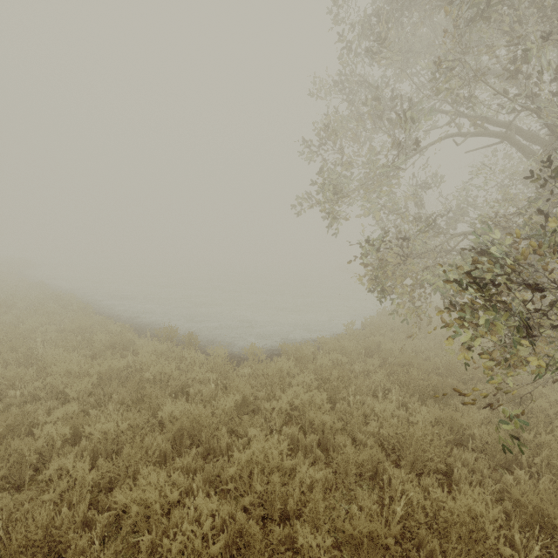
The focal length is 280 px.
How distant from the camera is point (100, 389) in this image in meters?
5.37

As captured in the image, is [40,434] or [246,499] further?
[40,434]

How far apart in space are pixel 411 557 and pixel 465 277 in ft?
13.1

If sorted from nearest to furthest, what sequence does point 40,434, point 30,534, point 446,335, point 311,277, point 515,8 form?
1. point 30,534
2. point 40,434
3. point 515,8
4. point 446,335
5. point 311,277

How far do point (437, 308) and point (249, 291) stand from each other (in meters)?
17.7

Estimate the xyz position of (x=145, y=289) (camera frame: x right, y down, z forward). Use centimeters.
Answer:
(-984, 74, 2052)

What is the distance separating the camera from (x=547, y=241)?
340 cm

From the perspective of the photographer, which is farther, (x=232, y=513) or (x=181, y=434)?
(x=181, y=434)

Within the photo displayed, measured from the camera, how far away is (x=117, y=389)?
5535 mm

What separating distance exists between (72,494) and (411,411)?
5.16 metres

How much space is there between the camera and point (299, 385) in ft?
18.3

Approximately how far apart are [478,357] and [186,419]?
24.8 ft

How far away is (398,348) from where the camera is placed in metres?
8.28

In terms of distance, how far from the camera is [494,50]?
5605mm

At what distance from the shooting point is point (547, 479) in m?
3.81

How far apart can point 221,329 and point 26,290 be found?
1069cm

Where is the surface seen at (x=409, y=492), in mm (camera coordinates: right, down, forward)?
(1490, 2437, 3189)

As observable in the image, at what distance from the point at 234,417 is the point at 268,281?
27.9 meters

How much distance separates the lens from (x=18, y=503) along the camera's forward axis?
3.06m

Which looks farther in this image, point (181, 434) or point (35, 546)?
point (181, 434)

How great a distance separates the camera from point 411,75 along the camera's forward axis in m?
9.74

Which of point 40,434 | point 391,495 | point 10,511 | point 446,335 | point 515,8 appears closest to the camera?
point 10,511
